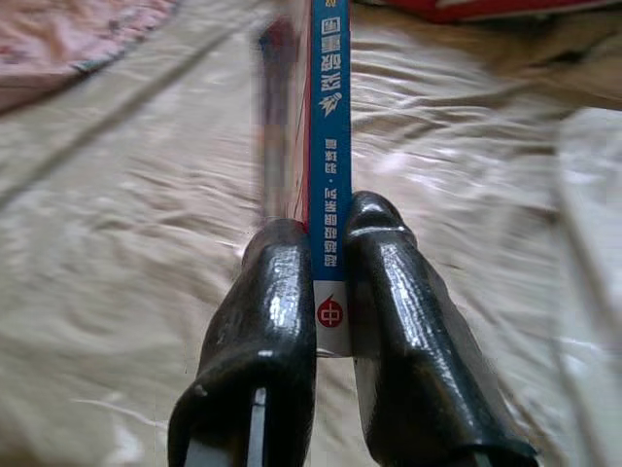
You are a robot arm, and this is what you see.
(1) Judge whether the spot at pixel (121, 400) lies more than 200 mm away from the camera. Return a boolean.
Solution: True
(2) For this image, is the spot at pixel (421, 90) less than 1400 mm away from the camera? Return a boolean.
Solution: True
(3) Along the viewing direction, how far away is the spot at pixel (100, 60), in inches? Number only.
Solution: 30.5
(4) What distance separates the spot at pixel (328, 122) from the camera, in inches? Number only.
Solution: 3.5
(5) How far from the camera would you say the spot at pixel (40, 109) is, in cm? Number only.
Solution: 70.8
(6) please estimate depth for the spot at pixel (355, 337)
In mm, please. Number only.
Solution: 76
